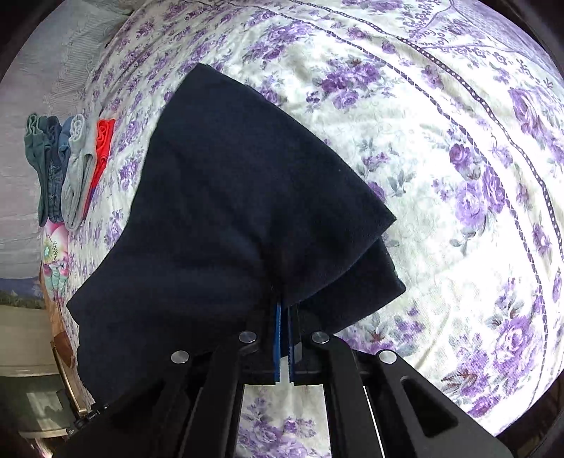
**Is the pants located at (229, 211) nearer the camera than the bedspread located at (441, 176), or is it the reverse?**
Pretty sure it's the bedspread.

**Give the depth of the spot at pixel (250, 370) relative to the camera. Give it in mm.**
64 millimetres.

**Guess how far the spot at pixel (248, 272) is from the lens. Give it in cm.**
Somewhere near 14.6 centimetres.

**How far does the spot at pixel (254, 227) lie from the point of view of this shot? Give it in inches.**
About 5.7 inches.

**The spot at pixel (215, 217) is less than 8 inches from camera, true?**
Yes.

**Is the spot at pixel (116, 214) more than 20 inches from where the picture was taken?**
No.

